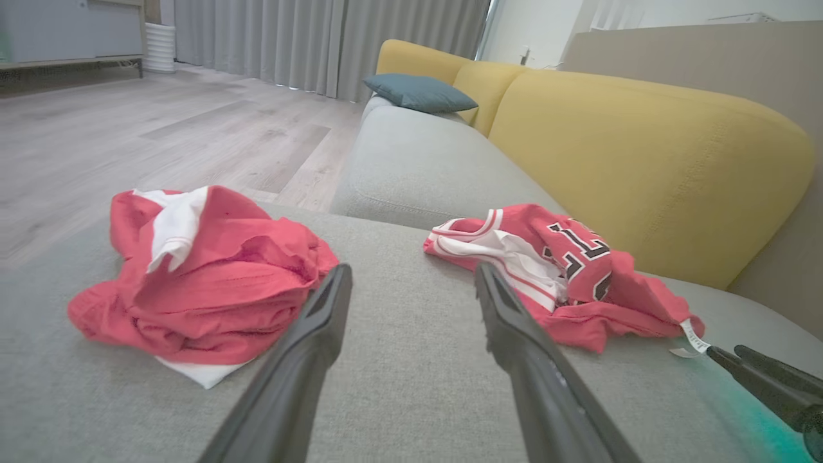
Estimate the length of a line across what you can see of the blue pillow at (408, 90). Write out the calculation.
Physical span: about 63.1 cm
Opposite edges: (363, 81), (477, 104)
Span in pixels = sqrt((477 - 363)^2 + (104 - 81)^2) = 116 px
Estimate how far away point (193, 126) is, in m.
1.620
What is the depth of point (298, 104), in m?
2.698
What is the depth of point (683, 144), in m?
0.564
